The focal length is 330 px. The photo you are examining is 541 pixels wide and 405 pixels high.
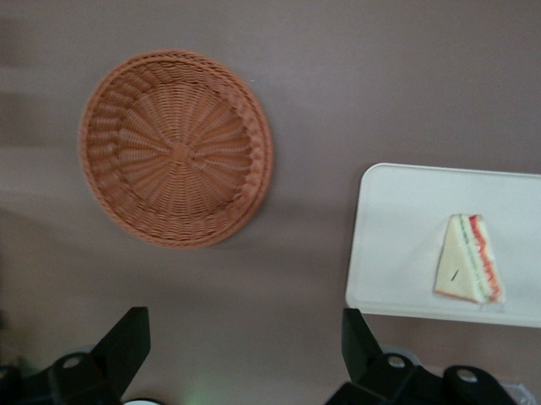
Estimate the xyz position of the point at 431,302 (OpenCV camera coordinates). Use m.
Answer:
(0.281, 0.170, 0.578)

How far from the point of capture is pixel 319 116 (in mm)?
516

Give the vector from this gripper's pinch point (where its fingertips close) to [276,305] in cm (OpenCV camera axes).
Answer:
(1.9, 12.7, 43.0)

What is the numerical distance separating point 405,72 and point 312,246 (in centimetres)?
31.3

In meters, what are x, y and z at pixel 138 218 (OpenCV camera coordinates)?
(-0.218, 0.018, 0.531)

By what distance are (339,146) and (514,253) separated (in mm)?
352

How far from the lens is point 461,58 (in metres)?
0.49

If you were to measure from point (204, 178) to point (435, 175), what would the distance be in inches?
14.70

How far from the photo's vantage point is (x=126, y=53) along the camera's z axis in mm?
508

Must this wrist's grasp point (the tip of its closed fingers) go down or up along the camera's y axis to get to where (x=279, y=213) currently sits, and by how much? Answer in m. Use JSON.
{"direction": "up", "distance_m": 0.041}

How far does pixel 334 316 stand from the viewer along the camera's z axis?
1.946 feet

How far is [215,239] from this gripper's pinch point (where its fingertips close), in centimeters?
35.5

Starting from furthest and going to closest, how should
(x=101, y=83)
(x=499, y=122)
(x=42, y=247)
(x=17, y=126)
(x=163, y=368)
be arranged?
1. (x=163, y=368)
2. (x=42, y=247)
3. (x=17, y=126)
4. (x=499, y=122)
5. (x=101, y=83)

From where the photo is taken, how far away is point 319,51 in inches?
19.52

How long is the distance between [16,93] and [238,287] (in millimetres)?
488

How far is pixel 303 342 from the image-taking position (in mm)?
608

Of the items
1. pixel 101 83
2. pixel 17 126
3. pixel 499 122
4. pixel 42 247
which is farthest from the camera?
pixel 42 247

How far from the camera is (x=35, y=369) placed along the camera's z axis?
2.124ft

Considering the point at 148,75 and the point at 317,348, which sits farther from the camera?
the point at 317,348

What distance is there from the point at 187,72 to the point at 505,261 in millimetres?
605

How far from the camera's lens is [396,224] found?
0.55 meters

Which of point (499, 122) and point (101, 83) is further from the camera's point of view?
point (499, 122)

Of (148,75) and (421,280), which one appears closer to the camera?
(148,75)

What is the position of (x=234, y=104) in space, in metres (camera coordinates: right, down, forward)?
(-0.058, -0.156, 0.496)

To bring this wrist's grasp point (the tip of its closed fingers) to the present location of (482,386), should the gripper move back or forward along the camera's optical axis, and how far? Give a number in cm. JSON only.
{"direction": "back", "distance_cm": 7.3}

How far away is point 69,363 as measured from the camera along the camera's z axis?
0.338 feet

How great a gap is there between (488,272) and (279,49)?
468 millimetres
